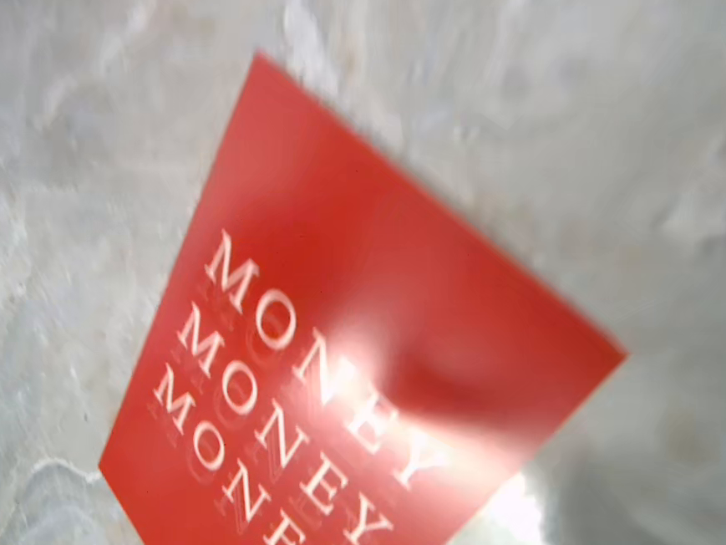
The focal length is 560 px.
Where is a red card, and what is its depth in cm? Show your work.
Location: (360, 371)
Opposite edges: (171, 273), (451, 536)
Apparent span = √((451 − 171)² + (536 − 273)²) = 384 px
Real span ≈ 9.4 cm
Distance = focal length × real span / apparent span = 560 × 9.4 / 384 = 13.7 cm
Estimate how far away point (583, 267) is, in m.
0.096
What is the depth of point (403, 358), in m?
0.119
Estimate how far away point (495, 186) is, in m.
0.102
